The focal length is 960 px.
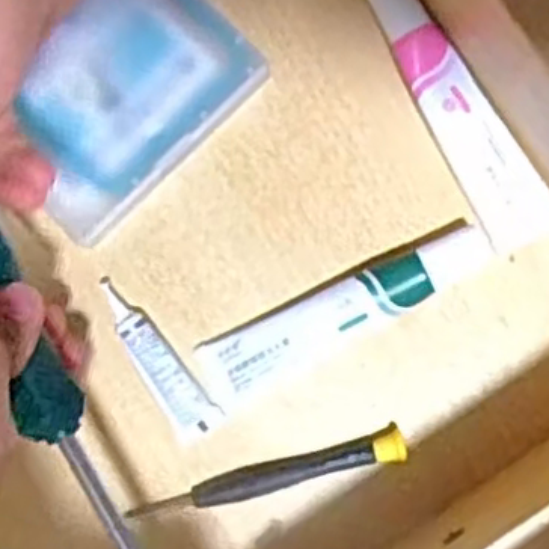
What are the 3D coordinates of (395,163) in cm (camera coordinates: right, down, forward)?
(4.9, -4.5, 38.4)

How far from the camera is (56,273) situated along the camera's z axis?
391 millimetres

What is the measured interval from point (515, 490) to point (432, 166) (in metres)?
0.129

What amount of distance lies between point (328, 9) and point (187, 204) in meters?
0.098

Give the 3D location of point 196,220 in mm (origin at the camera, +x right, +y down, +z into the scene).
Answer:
(-31, -22, 388)

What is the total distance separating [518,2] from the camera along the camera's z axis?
0.303 meters

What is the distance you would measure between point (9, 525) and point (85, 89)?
0.562ft

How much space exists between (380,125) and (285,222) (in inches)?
2.16

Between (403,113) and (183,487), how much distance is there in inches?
6.74

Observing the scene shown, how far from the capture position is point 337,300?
1.204 ft

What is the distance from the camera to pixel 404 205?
1.256ft

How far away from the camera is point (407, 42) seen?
14.71 inches

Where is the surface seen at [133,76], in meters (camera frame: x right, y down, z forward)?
(-0.057, -0.081, 0.388)

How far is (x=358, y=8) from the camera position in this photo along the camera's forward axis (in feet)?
1.266

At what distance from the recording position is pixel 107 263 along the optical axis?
387mm

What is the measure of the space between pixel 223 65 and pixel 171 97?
0.025 m

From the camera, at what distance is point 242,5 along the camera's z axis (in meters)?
0.394

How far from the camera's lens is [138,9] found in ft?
1.276
